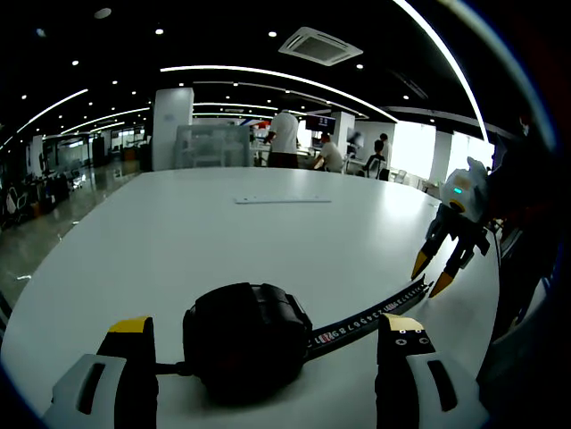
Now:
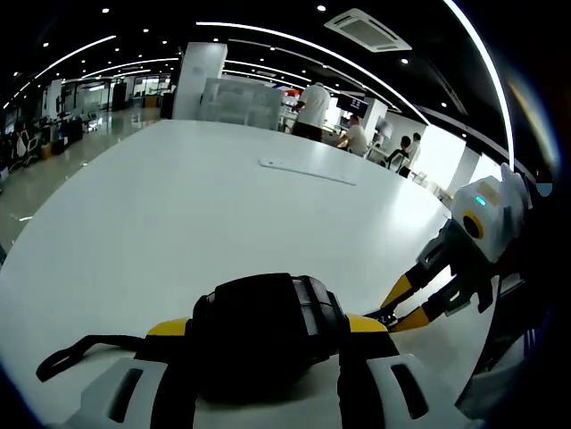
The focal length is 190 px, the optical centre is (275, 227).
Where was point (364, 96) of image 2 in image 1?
[330, 112]
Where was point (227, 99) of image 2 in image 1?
[201, 143]
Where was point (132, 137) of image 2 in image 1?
[116, 193]
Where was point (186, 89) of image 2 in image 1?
[160, 139]
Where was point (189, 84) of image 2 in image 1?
[163, 133]
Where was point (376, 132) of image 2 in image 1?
[348, 144]
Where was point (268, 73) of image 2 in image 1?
[236, 110]
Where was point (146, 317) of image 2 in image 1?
hidden
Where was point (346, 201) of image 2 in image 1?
[322, 218]
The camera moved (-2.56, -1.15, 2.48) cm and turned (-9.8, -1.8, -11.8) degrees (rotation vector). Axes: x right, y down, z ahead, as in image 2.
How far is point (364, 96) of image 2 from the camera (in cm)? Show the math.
Match in image 1: (330, 112)
Lens distortion: too large to triangulate
Depth by eye ~ 466.3 cm
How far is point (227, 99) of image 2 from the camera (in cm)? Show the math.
Match in image 1: (201, 143)
Lens distortion: too large to triangulate
Depth by eye ~ 88.0 cm
